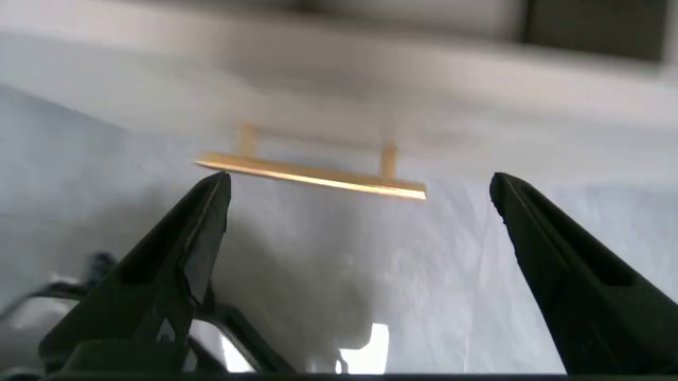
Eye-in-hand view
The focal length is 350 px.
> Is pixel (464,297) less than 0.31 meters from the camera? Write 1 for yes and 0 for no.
0
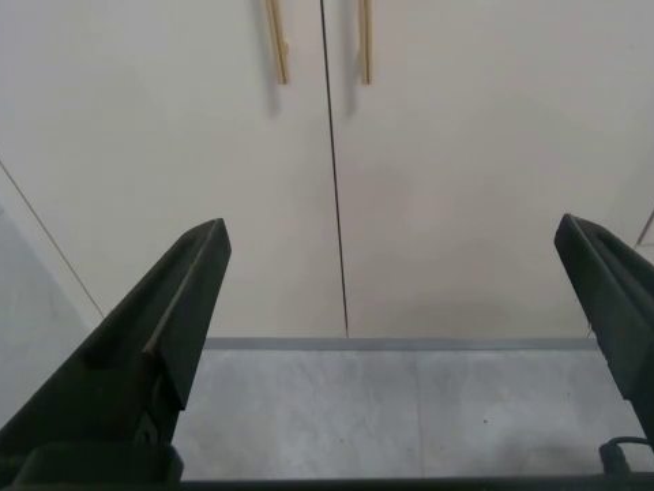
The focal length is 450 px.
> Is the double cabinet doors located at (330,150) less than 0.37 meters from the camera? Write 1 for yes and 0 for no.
0
